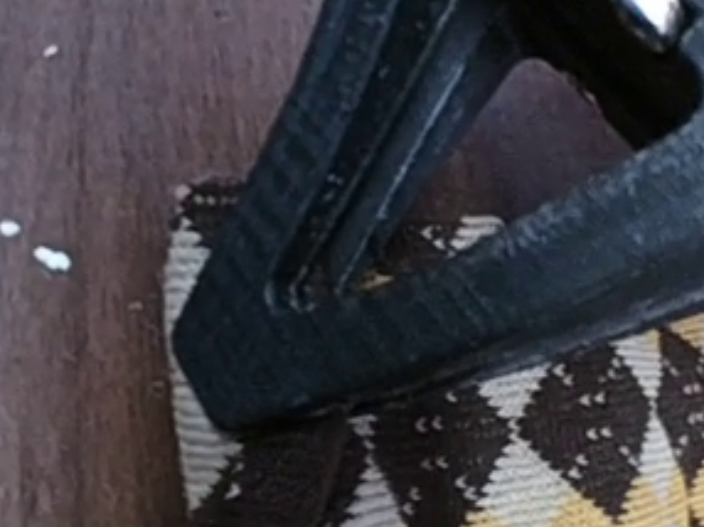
Input: The spot at (579, 166) or the spot at (365, 456): which one is farther away from the camera?
Output: The spot at (579, 166).
Input: Camera distance of the spot at (624, 410)?
Output: Roughly 134 millimetres.
Input: Quick one: depth of the spot at (217, 173)?
Output: Roughly 122 millimetres.
Input: Between the spot at (217, 173) and the spot at (624, 410), how far is it?
Output: Roughly 77 millimetres.
Input: Between the spot at (161, 153) and the spot at (478, 11), which is nearer the lens?
Output: The spot at (478, 11).
Input: Please compute the straight-line distance between the spot at (230, 326) and the spot at (478, 11).
Output: Roughly 44 millimetres.
Input: The spot at (230, 326) — depth?
Output: Roughly 92 millimetres.
